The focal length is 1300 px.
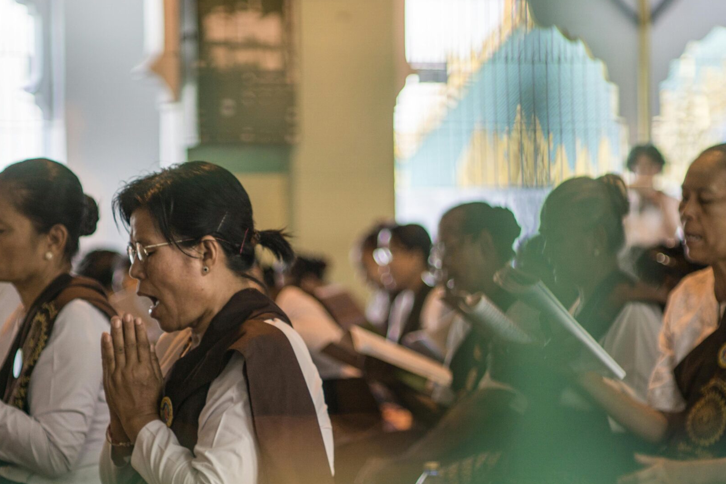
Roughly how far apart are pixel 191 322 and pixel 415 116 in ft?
24.7

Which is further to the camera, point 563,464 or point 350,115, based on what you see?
point 350,115

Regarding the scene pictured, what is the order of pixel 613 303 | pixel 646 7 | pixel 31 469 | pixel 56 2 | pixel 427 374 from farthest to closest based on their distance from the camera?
1. pixel 646 7
2. pixel 56 2
3. pixel 427 374
4. pixel 613 303
5. pixel 31 469

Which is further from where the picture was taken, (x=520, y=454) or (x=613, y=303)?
(x=613, y=303)

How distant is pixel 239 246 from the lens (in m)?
2.06

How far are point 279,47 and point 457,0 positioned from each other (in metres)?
2.44

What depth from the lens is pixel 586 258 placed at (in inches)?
124

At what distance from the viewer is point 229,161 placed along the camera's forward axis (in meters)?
6.05

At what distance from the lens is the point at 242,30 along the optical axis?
6382 mm

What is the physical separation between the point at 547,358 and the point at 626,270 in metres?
1.03

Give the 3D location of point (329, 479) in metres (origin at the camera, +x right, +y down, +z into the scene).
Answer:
(-0.05, 0.34, 1.87)

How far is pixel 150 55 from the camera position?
21.5ft

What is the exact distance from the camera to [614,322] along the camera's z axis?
330 centimetres

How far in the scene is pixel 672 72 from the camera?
10.8m

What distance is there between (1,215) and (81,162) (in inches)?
220

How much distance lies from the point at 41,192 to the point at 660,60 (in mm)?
8432

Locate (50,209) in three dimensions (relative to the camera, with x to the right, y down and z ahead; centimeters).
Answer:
(-64, -7, 269)

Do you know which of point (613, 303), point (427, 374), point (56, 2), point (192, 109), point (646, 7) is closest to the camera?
point (613, 303)

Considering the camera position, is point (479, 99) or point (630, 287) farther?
point (630, 287)

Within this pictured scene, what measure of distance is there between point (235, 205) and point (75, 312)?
704 mm

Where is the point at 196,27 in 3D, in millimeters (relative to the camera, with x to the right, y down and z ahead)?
(-829, -1069, 6499)

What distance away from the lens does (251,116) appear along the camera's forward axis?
637cm

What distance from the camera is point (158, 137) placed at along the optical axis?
27.2 feet
